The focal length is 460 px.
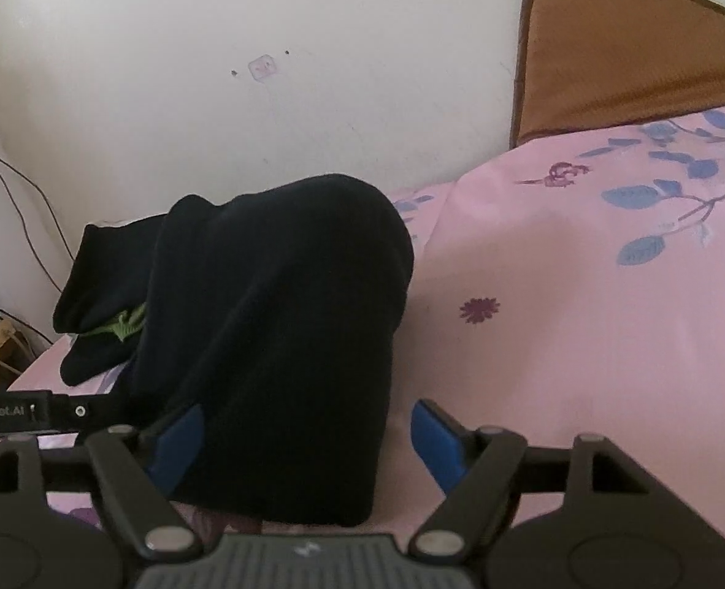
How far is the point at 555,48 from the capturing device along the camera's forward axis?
1.377 feet

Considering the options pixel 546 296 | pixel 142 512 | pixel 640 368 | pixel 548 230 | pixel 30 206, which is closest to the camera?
pixel 142 512

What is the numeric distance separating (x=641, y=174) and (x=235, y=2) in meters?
0.49

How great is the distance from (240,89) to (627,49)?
482mm

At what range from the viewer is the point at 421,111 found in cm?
51.9

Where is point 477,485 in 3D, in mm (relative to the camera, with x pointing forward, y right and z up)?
(72, 21, -33)

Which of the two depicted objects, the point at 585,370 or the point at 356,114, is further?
the point at 356,114

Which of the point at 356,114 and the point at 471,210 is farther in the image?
the point at 356,114

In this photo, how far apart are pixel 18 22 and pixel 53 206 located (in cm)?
36.0

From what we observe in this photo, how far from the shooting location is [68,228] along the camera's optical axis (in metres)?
0.72

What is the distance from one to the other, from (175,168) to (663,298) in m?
0.64

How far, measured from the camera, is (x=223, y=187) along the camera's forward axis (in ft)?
2.06

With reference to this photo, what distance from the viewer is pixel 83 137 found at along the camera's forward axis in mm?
607

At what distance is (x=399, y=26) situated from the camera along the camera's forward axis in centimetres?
45.8

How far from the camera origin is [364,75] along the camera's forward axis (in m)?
0.50

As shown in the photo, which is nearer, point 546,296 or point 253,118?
point 546,296

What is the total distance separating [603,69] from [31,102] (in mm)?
861

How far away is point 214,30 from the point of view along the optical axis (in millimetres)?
492

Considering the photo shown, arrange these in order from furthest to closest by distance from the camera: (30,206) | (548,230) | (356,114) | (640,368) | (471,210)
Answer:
(30,206) → (356,114) → (471,210) → (548,230) → (640,368)

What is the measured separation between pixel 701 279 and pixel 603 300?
0.202ft

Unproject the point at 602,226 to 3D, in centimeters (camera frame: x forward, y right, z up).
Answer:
(28.7, 17.1, 4.8)

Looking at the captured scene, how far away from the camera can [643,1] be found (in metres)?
0.35

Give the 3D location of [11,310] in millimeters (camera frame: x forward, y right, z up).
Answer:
(643, -632, -27)
